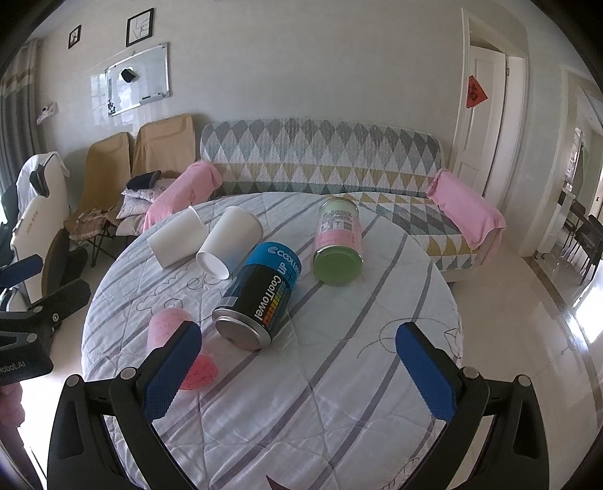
If the white paper cup at x=237, y=232 were picked up and set down right beside the pink cup at x=164, y=322, would it have moved mostly toward the camera or away from the camera?
Answer:
toward the camera
Starting at the white paper cup at x=237, y=232 and applying the offset to the green lid twice, on which side of the green lid do you land, right or left?
Answer:
right
Turned a quarter turn clockwise, would the pink cup at x=164, y=322 sit above the green lid in the picture?
Answer:
yes
